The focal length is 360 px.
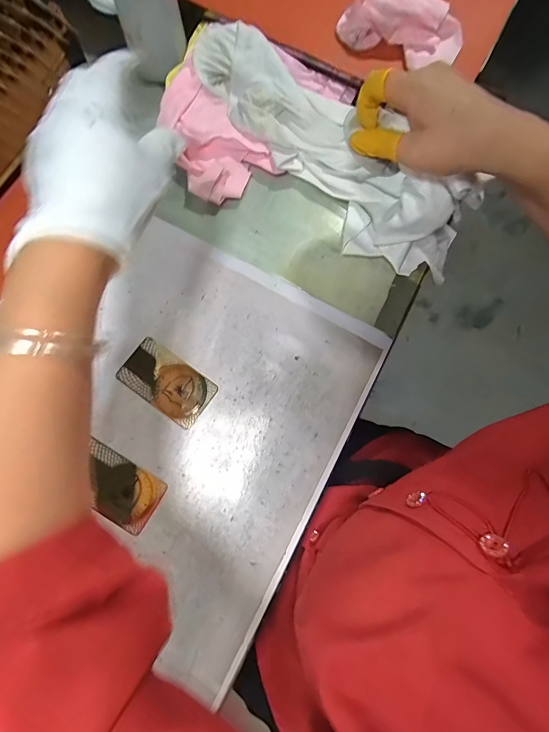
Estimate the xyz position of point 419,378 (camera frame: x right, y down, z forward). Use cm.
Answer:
(48.5, 4.1, 119.3)

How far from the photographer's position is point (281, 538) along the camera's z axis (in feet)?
1.001

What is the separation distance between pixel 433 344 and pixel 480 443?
1.020m

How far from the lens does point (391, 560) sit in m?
0.181

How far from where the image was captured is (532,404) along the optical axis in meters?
1.145

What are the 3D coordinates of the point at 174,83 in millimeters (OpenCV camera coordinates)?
(-107, -302, 382)

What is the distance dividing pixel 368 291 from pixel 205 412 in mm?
203

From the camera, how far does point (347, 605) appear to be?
172 millimetres

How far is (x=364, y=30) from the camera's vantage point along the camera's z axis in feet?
1.244

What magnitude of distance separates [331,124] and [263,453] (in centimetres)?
34.6

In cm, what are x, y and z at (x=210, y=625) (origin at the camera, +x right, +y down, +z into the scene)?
(-5.2, 21.0, 28.9)

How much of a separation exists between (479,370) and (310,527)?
3.315 feet

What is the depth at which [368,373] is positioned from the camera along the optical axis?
338 mm

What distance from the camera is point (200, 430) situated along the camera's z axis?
32.4 centimetres

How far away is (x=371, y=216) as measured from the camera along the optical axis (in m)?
0.367

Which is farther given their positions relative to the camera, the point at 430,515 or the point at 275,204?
the point at 275,204

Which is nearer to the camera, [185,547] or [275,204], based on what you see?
[185,547]

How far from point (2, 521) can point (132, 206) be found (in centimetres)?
16.8

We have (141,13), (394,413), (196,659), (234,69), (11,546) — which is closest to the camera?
(11,546)

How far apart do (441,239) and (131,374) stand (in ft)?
1.106

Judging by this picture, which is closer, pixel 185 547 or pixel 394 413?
pixel 185 547

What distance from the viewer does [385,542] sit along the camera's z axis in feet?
0.637

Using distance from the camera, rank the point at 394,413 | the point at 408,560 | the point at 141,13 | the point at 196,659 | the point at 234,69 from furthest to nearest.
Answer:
the point at 394,413
the point at 234,69
the point at 141,13
the point at 196,659
the point at 408,560
